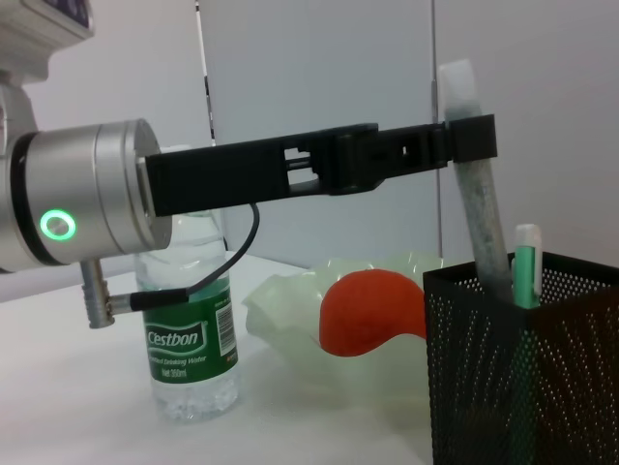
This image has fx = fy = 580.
The distance between the lens and point (582, 241) is 46.4 centimeters.
Straight-line distance, point (379, 302) to the pen holder @ (522, 359): 17.9 centimeters.
Comparing how far the pen holder @ (522, 359) and point (333, 237) are from the camera, the farther is point (333, 237).
Looking through the camera, point (387, 126) is about 59.2 centimeters away.
Point (379, 302) is at a depth of 41.5 centimeters.
The real-world distance between point (387, 126) and point (152, 322) is approximately 32.5 centimeters.
The vector from point (582, 241) to point (333, 237) has a length of 29.6 centimeters.
The distance between the camera and point (152, 322) comes out to 37.5 centimeters.
